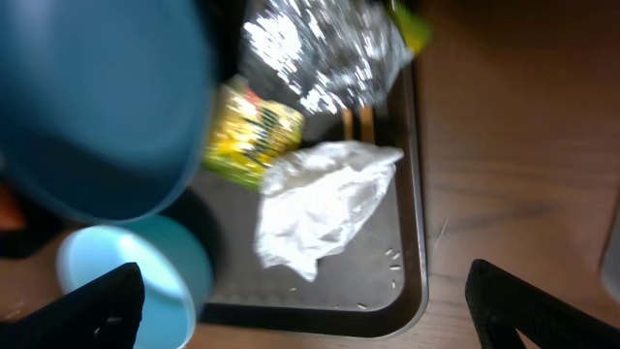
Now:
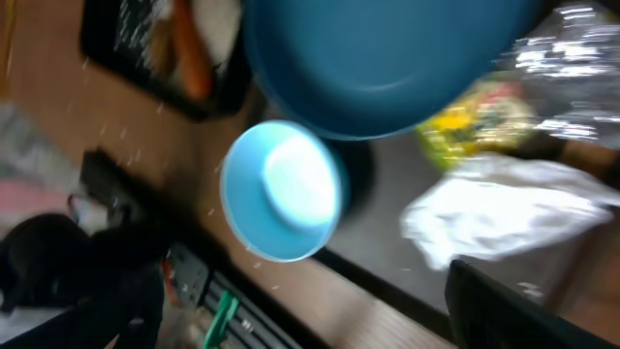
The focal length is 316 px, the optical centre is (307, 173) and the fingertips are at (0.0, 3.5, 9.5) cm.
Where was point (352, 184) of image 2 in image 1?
[201, 240]
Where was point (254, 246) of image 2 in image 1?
out of view
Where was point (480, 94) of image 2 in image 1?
[239, 106]
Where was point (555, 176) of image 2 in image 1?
[343, 154]
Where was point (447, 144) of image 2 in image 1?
[244, 166]
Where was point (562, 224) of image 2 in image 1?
[374, 193]
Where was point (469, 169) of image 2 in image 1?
[272, 182]
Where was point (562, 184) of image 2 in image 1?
[351, 158]
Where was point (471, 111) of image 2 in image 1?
[243, 126]
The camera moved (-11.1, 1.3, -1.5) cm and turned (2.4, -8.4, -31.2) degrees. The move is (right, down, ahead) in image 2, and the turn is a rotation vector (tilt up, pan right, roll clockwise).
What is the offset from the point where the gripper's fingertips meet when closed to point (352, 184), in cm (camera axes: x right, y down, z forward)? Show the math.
Same point in image 1: (201, 240)
Lens distortion: small
With the camera's turn undone = (201, 240) rotated by (-2.4, 8.4, 31.2) degrees = (226, 200)
Disparity in x = 226 − 352 = -126 px
Pixels from centre = 226 − 307 = -81 px
Depth = (focal length × move right − pixels from centre × move ahead) ÷ disparity = (316 × (-11.1) − (-81) × (-1.5)) ÷ (-126) = (-3507.6 − 121.5) ÷ (-126) = -3629.1 ÷ (-126) = 28.8 cm
Right of the camera = (x − centre x) × depth ÷ focal length = (352 − 307) × 28.8 ÷ 316 = 4.1 cm
Down from the camera = (y − centre y) × depth ÷ focal length = (184 − 173) × 28.8 ÷ 316 = 1.0 cm
Offset = (right, down, depth) − fingertips = (4.1, 1.0, 28.8) − (0.0, 3.5, 9.5) = (4.1, -2.5, 19.3) cm
If I closed now, would that point be between the fingertips? no
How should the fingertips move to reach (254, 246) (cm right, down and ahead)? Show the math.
Same point in image 1: out of view, so can't triangulate
Depth by eye ≈ 29.5 cm
Right of the camera = (x − centre x) × depth ÷ focal length = (254 − 307) × 29.5 ÷ 316 = -4.9 cm
Down from the camera = (y − centre y) × depth ÷ focal length = (246 − 173) × 29.5 ÷ 316 = 6.8 cm
Offset = (right, down, depth) − fingertips = (-4.9, 6.8, 29.5) − (0.0, 3.5, 9.5) = (-4.9, 3.3, 20.0) cm
If I closed now, would that point be between the fingertips? no
